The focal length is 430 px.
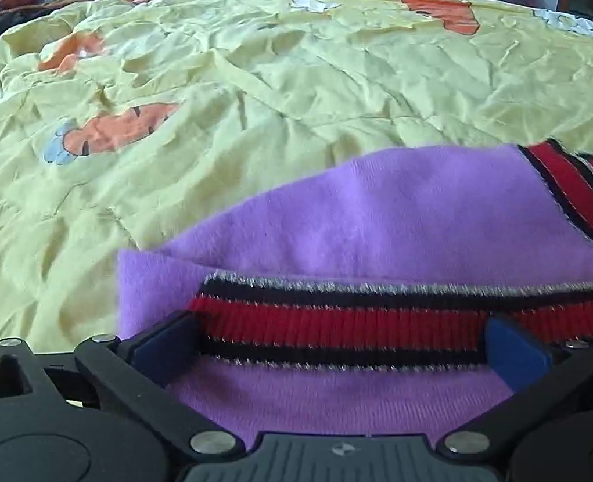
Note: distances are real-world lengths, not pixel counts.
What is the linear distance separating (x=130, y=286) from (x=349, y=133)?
144 millimetres

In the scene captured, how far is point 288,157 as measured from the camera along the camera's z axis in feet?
0.71

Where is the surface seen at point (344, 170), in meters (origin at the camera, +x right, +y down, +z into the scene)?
(0.022, -0.032, 0.195)

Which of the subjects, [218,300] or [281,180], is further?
[281,180]

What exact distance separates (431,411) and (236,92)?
0.23 metres

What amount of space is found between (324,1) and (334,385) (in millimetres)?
466

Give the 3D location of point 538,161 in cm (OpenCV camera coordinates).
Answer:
(11.9, -3.8, 18.8)

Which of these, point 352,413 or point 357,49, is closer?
point 352,413

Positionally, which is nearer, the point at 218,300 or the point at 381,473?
the point at 381,473

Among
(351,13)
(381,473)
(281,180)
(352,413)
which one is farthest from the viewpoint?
(351,13)

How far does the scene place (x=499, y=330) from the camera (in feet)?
0.39

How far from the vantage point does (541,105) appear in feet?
0.86

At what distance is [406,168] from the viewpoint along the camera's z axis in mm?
193

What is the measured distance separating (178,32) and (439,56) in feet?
0.83

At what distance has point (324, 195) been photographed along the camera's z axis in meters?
0.19

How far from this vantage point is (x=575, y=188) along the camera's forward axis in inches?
6.84

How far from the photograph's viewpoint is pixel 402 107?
255mm

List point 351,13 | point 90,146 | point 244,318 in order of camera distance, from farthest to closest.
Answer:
point 351,13 → point 90,146 → point 244,318

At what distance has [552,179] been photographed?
0.586 ft

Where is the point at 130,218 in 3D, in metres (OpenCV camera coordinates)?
(-0.078, -0.010, 0.194)

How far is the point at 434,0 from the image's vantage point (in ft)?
1.53

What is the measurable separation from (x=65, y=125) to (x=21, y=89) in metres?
0.11

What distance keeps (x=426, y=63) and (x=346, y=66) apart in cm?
6.8
